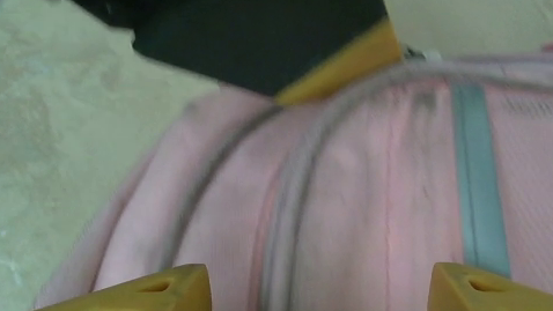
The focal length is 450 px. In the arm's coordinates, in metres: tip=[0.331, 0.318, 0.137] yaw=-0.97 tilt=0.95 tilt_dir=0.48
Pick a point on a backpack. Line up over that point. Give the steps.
Backpack: at (390, 228)
Going straight down, the gripper lands at: (319, 300)
Gap right in the image ≈ 0.018 m
Gap up in the image ≈ 0.018 m
Image right, in the arm's axes = (cos(yaw), sin(yaw)) = (cos(-0.97), sin(-0.97)) = (0.565, -0.825)
Image up, in the arm's axes = (-sin(yaw), cos(yaw)) = (0.825, 0.565)
Move = gap right × image right + gap up × image up = 0.018 × (0.565, -0.825) + 0.018 × (0.825, 0.565) = (0.025, -0.005) m
New position = tip + move = (0.331, 0.318) + (0.025, -0.005) = (0.356, 0.313) m
Distance to move = √(0.025² + (-0.005)²) = 0.025 m
Already lined up (within 0.02 m)? 0.025 ≥ 0.02, so no
